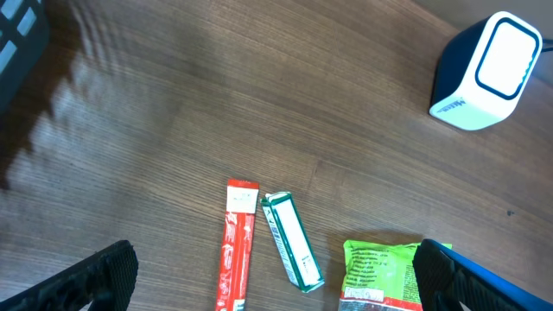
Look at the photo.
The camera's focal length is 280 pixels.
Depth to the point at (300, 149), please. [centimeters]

about 32.4 centimeters

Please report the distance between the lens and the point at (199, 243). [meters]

about 0.278 meters

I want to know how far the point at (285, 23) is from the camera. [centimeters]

about 34.4 centimeters

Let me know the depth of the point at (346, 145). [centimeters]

about 34.3 centimeters

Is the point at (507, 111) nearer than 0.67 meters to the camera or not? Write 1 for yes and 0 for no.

1

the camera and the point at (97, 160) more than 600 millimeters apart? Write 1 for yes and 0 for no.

0

